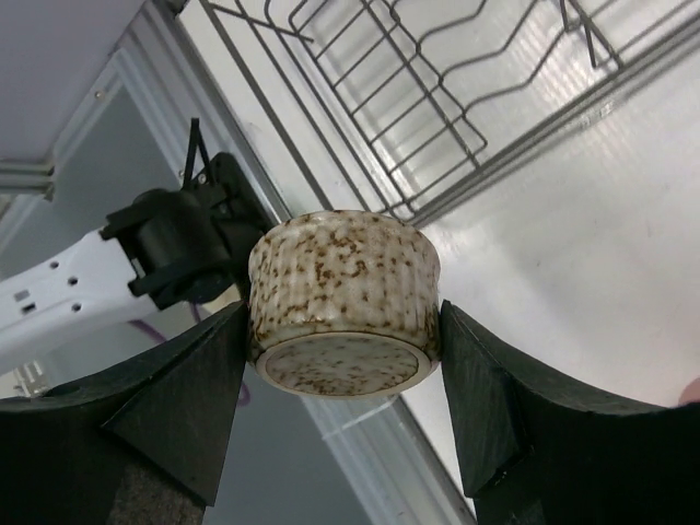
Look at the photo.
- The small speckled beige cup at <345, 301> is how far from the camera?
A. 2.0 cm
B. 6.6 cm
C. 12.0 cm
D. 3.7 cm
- C
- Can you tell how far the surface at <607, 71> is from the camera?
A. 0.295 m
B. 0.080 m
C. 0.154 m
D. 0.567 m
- A
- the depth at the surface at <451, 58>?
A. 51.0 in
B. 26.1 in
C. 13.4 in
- C
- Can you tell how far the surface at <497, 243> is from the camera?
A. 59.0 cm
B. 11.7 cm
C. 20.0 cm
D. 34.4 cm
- D
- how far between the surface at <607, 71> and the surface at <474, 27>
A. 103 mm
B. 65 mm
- A
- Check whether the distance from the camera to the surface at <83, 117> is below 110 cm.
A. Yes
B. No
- A
